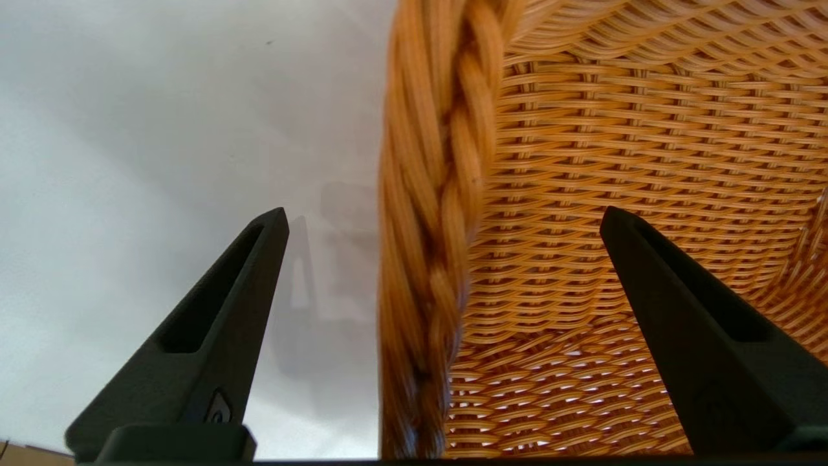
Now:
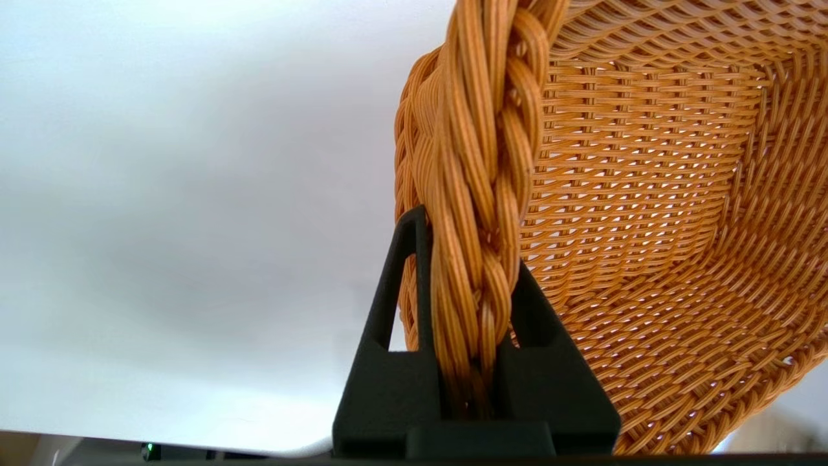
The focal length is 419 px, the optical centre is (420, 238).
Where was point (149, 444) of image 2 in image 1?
out of view
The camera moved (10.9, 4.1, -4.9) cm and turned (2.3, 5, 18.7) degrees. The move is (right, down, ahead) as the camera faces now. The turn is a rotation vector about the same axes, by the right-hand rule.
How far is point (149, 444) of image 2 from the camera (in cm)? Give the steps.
In image 1: out of view, so can't triangulate
Estimated depth: about 23.5 cm
